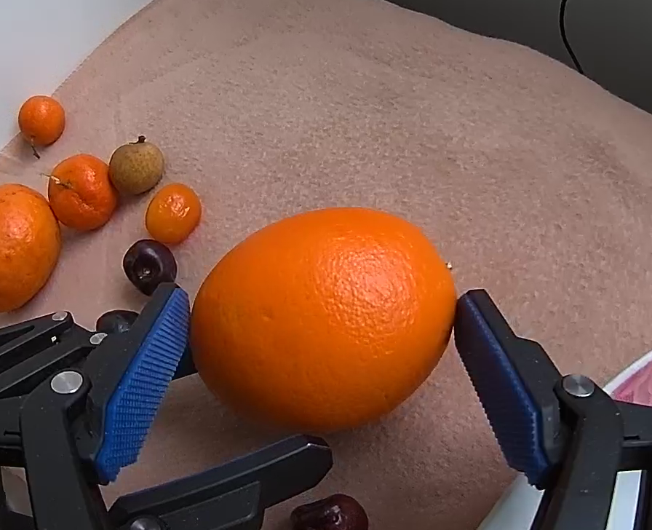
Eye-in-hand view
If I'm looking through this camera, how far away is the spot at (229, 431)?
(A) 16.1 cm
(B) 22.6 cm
A
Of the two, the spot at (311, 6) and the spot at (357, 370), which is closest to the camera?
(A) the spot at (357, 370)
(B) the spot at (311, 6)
A
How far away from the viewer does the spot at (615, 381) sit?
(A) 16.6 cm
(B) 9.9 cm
B
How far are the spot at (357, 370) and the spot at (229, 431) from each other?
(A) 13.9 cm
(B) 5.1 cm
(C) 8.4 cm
C
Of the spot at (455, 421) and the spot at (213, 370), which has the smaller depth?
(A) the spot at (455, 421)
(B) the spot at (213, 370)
B
